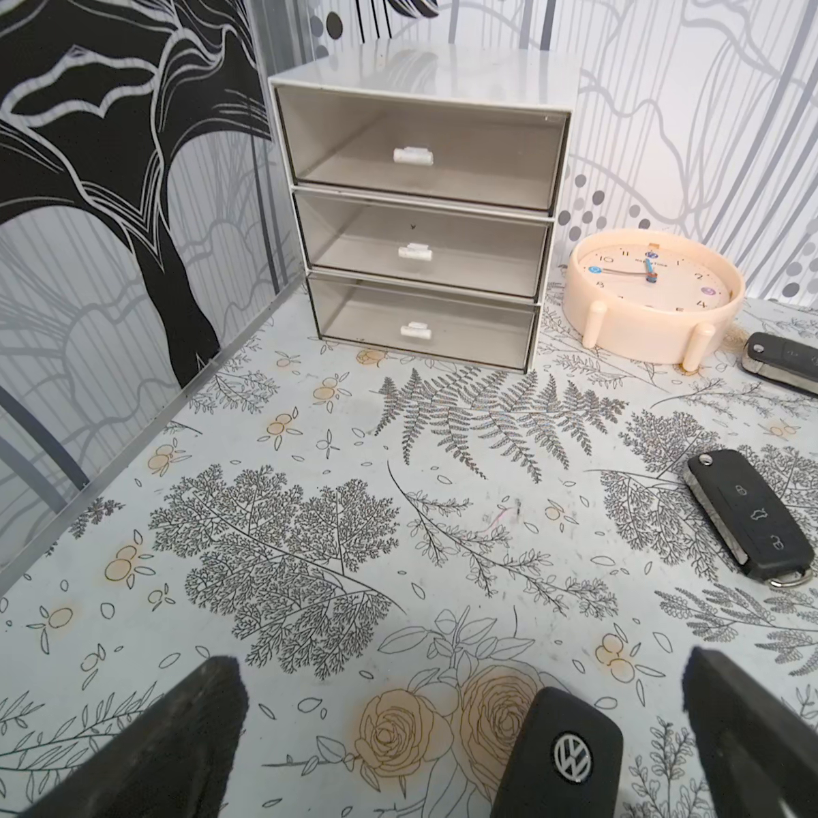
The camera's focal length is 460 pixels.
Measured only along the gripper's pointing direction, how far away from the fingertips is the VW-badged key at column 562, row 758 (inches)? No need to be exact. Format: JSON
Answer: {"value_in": 1}
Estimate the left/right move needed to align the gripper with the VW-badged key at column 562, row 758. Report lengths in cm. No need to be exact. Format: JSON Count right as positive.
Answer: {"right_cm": 4}
